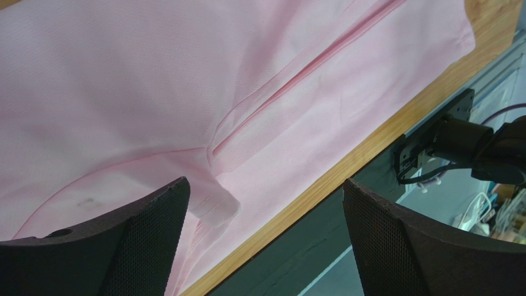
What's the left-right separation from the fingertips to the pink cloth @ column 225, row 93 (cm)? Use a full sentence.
To be in line with the pink cloth @ column 225, row 93, the fingertips should slide 3.0 cm left.
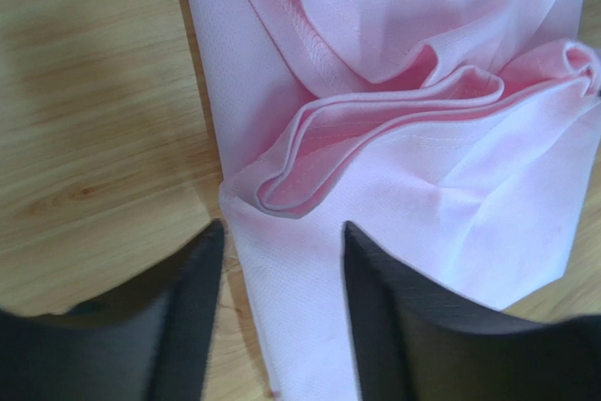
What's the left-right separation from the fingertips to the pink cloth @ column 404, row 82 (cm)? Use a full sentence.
To be in line with the pink cloth @ column 404, row 82, the fingertips should slide 5.3 cm right.
